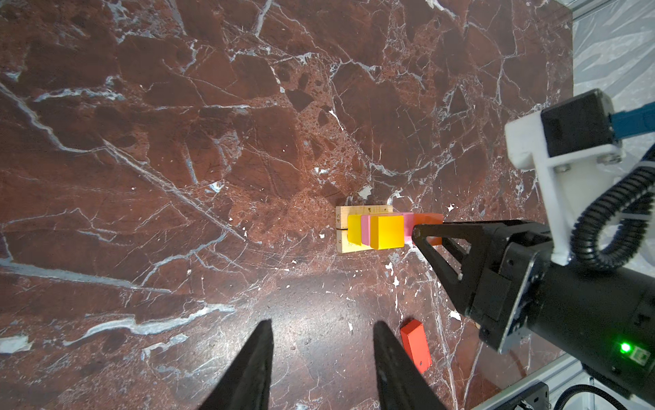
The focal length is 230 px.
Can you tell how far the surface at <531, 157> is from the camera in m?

Roughly 0.151 metres

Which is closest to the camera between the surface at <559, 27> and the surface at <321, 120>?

The surface at <321, 120>

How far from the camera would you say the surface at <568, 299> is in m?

Roughly 0.130 metres

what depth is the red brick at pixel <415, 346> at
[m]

Roughly 0.311 metres

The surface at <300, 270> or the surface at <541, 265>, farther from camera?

The surface at <300, 270>

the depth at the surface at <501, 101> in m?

Roughly 0.411 metres

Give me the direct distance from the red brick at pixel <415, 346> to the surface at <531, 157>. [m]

Roughly 0.263 metres

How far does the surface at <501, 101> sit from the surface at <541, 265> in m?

Roughly 0.393 metres

